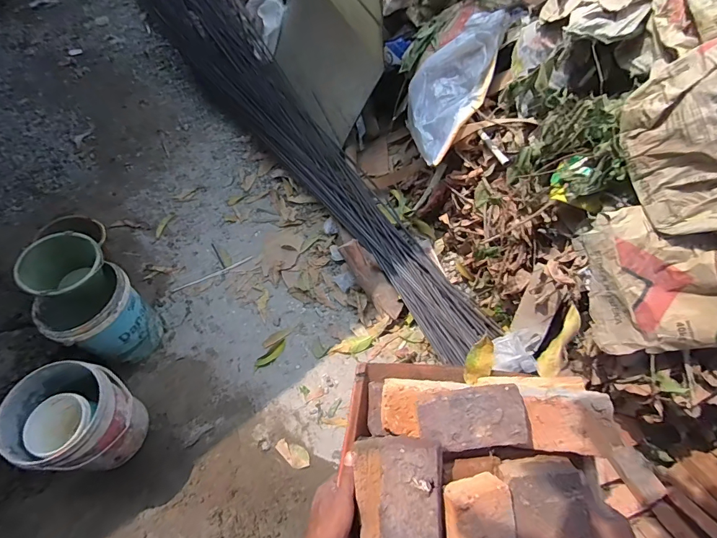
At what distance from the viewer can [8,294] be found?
1817mm

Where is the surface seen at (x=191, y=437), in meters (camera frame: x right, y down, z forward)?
(-0.645, 0.650, 1.517)

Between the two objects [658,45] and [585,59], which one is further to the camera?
[585,59]

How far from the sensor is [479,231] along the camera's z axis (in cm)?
158.4

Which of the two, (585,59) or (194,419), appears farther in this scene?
(194,419)

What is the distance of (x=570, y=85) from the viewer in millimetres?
1223

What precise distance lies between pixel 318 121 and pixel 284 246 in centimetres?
76.6

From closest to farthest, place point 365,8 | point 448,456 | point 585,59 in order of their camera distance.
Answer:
1. point 448,456
2. point 585,59
3. point 365,8

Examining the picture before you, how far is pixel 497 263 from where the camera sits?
4.764 feet

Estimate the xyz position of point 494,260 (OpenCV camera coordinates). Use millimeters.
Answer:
(506, -34, 1472)

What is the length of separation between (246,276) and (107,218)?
3.138 ft

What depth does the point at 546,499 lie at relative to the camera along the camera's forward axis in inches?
20.49

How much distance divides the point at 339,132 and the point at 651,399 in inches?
67.97

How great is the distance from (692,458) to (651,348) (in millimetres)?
521

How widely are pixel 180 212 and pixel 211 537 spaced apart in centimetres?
151.8

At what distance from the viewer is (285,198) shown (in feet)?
6.820

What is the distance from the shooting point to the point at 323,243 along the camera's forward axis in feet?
6.239

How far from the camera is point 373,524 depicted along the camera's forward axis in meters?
0.559

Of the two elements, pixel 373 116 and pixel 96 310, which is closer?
pixel 96 310

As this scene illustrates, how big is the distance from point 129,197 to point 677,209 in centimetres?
245.4

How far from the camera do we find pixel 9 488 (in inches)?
57.01

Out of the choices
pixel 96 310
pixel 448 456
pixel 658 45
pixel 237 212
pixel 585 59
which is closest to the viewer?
pixel 448 456

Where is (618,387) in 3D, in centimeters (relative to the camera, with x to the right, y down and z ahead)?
(78.9, 36.0, 120.1)
